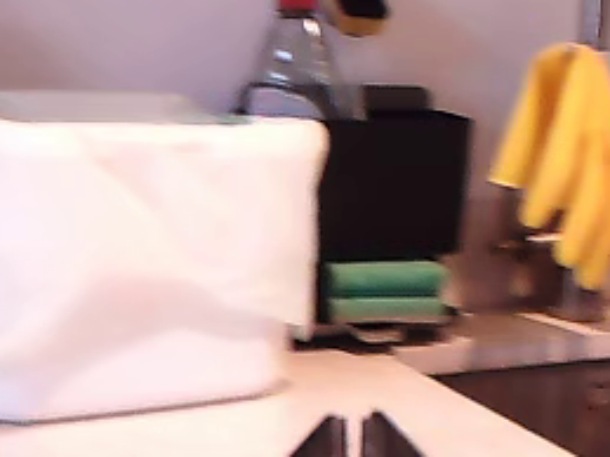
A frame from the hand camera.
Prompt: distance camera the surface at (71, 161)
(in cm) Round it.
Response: Estimated at 54 cm.

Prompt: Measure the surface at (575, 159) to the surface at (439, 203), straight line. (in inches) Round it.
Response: Around 4 in.

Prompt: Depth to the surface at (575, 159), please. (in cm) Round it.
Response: Estimated at 77 cm.

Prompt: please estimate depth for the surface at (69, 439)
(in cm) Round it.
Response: Approximately 48 cm.

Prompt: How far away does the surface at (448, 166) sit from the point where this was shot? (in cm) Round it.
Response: 82 cm or so.

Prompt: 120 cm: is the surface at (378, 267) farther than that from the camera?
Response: No.

